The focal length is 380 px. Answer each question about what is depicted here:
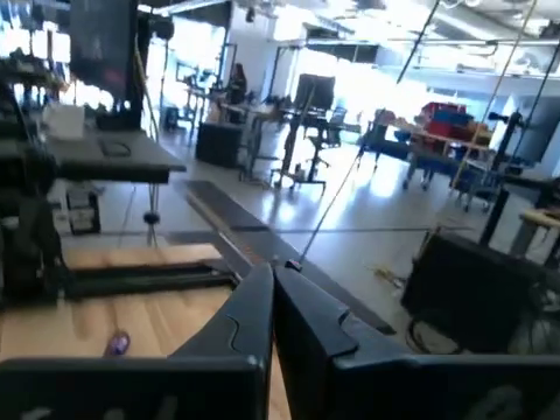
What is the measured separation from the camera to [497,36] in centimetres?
492.3

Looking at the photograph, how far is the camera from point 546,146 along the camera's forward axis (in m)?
2.32

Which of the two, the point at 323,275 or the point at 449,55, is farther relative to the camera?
the point at 449,55

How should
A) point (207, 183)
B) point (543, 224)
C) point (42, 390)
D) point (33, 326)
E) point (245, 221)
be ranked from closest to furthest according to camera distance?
1. point (42, 390)
2. point (33, 326)
3. point (543, 224)
4. point (245, 221)
5. point (207, 183)

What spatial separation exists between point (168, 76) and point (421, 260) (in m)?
4.03

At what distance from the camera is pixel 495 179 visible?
8.590 ft

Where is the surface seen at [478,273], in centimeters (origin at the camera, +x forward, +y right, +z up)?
(220.9, 108.9, -35.2)

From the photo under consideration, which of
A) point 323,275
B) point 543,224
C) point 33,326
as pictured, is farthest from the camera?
point 323,275

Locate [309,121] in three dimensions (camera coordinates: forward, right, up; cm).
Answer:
(467.0, 34.6, 106.6)

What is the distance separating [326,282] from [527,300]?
44.98 inches

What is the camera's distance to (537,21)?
4690 millimetres

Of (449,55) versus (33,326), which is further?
(449,55)

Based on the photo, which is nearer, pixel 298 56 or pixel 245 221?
pixel 245 221

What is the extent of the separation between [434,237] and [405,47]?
11.787ft

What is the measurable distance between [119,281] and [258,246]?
2340 millimetres

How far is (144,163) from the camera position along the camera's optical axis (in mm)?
938

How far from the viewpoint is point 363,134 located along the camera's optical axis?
518.0 centimetres

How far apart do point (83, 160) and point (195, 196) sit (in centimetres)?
288.1

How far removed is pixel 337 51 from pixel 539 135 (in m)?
3.33

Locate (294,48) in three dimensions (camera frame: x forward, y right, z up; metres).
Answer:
(5.087, 0.180, 2.144)

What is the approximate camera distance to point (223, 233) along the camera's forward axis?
3.05 metres

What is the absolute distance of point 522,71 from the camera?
4.84 metres

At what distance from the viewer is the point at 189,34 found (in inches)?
193.90
